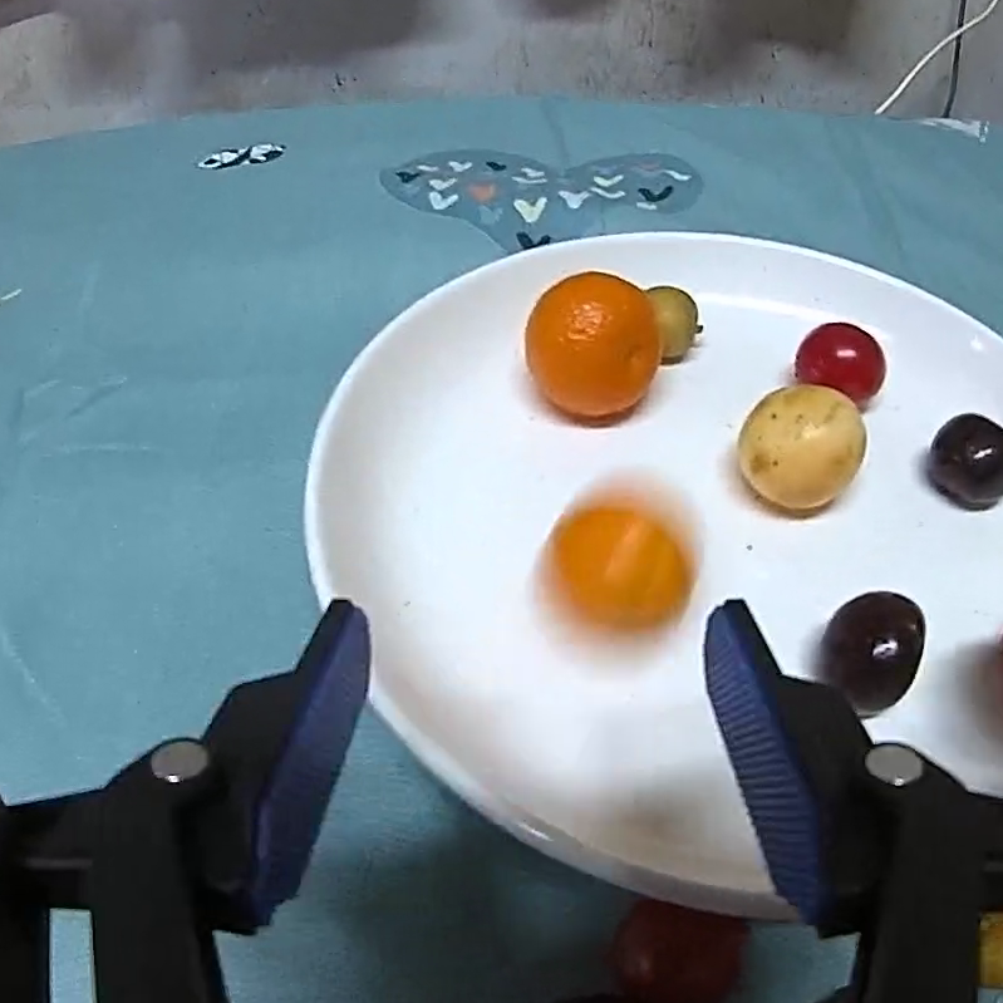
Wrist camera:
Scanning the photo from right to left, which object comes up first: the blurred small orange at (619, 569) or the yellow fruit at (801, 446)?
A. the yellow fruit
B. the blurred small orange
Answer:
A. the yellow fruit
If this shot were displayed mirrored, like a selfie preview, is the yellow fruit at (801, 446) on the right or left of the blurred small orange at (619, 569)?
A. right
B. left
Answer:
B. left
